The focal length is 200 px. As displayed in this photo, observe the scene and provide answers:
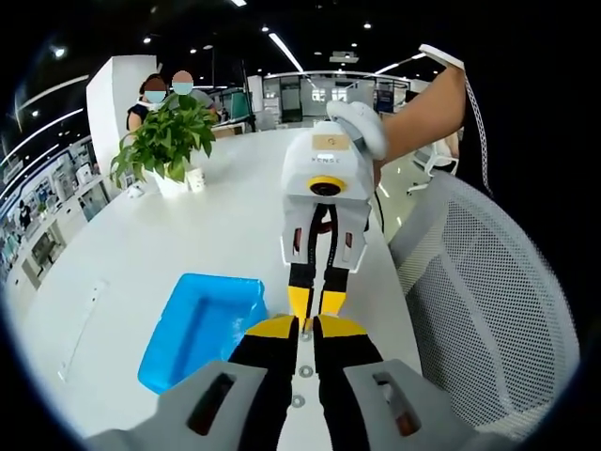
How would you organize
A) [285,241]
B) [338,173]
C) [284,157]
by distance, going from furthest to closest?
[284,157] → [285,241] → [338,173]

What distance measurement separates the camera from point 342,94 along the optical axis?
4514 mm

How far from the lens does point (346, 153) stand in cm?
11.8

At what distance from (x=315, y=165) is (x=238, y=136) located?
1.62 meters

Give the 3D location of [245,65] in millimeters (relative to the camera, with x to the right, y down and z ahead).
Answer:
(-517, -1439, 1287)

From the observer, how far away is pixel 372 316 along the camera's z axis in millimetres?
223

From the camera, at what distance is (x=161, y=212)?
48.6 cm

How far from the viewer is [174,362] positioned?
15.9 cm

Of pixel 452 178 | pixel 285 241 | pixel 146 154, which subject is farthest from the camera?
pixel 146 154

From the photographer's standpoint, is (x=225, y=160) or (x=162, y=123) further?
(x=225, y=160)

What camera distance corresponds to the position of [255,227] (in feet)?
1.29

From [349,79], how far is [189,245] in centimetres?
583.6

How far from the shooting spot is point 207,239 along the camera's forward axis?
37.1 cm

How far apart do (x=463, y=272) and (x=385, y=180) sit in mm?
2336

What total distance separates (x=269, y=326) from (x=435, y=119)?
30.4 centimetres

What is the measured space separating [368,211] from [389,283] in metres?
0.15

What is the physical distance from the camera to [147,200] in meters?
0.58

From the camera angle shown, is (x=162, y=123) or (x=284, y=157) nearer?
(x=162, y=123)

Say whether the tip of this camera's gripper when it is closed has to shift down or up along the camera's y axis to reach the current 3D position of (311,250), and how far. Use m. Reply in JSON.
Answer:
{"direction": "up", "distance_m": 0.035}

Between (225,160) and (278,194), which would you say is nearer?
(278,194)

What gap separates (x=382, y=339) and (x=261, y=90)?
6.21 m

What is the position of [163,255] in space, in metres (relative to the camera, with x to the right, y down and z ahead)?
(-0.290, 0.062, 0.334)

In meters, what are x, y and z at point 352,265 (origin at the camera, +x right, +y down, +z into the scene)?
(0.045, 0.036, 0.171)

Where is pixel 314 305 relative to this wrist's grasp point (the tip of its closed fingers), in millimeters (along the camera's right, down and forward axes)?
(11, 49, 132)

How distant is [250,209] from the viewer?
0.45 meters

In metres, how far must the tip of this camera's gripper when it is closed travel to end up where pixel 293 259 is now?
0.07

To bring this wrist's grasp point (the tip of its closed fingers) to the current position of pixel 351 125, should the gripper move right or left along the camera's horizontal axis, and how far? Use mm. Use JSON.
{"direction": "right", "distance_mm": 32}
